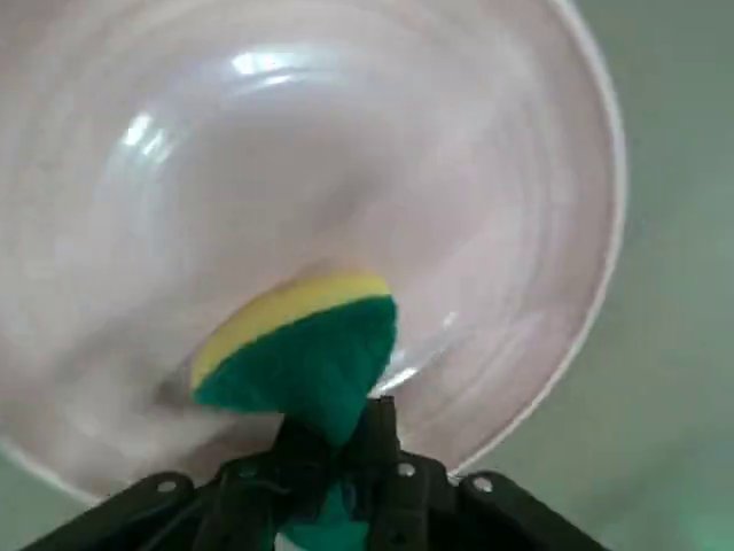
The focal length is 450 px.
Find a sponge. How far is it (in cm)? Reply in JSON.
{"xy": [301, 362], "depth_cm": 13.7}
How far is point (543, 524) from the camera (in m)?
0.087
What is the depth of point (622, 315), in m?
0.202
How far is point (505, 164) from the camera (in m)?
0.149
